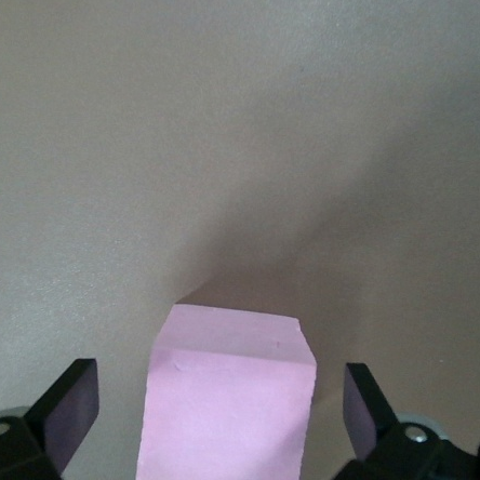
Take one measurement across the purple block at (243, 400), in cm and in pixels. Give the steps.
Real size ≈ 6.2 cm
Opposite edges: (147, 390), (309, 408)
Apparent size = √((309 - 147)² + (408 - 390)²) = 163 px
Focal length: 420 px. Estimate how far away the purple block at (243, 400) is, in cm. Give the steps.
Distance = focal length · real size / apparent size = 420 · 6.2 / 163 = 16.0 cm
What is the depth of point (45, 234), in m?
0.21
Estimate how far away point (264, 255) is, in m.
0.21
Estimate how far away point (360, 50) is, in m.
0.20
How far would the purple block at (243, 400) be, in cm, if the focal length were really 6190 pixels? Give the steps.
Distance = focal length · real size / apparent size = 6190 · 6.2 / 163 = 235.4 cm
